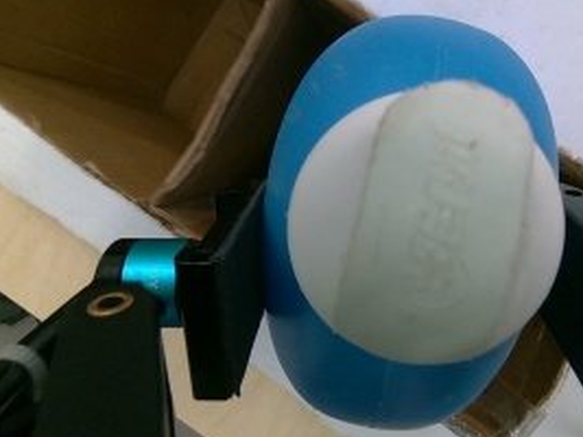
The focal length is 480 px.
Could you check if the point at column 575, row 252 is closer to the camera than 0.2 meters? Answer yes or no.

Yes.

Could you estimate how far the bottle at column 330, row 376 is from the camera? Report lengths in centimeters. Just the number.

9.2

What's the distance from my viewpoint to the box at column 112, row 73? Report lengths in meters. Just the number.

0.285

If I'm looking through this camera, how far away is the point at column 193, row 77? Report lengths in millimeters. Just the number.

344

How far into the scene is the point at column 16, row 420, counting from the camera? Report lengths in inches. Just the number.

2.7

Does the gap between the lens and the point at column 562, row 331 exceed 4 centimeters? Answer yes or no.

Yes.

